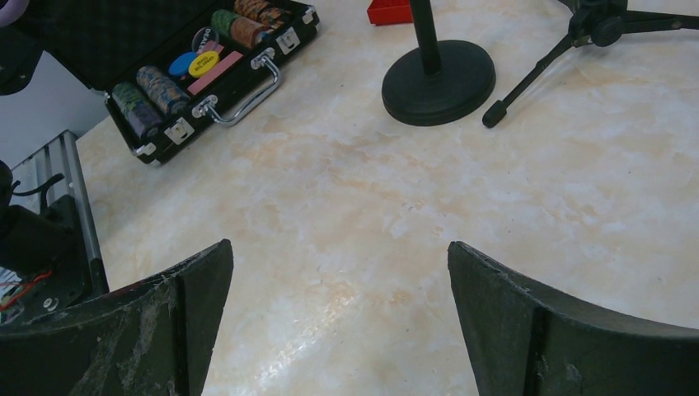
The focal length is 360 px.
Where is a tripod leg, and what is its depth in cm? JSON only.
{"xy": [496, 113], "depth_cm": 29.8}
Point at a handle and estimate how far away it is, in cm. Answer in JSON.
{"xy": [263, 61], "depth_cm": 44.7}
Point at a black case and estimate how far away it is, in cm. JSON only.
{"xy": [105, 36], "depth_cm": 53.3}
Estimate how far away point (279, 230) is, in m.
0.325
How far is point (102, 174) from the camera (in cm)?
49.4
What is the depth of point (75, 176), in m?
0.515
